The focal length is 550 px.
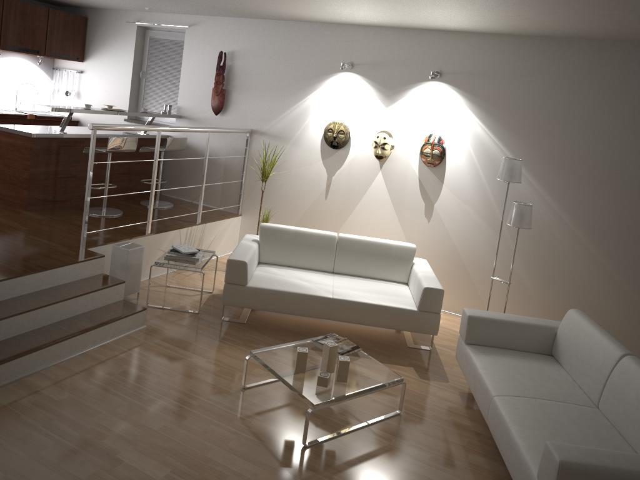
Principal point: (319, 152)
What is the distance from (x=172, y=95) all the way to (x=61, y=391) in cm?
456

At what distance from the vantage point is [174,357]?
3.87m

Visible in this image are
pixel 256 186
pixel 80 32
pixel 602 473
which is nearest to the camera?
pixel 602 473

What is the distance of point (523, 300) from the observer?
5205 mm

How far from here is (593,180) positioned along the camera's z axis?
492 centimetres

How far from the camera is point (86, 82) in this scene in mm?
7787

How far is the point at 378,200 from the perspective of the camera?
5843 millimetres

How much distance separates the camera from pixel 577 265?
4.99 metres

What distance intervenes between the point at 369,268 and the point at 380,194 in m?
1.06

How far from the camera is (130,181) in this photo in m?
6.66

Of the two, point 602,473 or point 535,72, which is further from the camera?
point 535,72

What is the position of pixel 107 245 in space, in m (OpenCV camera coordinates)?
(-1.87, 0.82, 4.80)

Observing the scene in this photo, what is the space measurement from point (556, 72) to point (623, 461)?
352 centimetres

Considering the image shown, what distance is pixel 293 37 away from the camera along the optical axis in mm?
6267

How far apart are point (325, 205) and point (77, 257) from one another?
2.69m

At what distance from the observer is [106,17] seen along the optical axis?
299 inches

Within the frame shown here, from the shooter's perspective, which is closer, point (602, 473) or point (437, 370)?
point (602, 473)

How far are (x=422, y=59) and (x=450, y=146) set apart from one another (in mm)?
934

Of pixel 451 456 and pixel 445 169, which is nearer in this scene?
pixel 451 456

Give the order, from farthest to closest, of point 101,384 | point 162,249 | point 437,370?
point 162,249, point 437,370, point 101,384

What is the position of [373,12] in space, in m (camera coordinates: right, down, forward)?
(0.49, -1.28, 5.03)

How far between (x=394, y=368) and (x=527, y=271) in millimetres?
1810

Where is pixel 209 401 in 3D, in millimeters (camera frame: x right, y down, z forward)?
(-686, 1540, 3382)
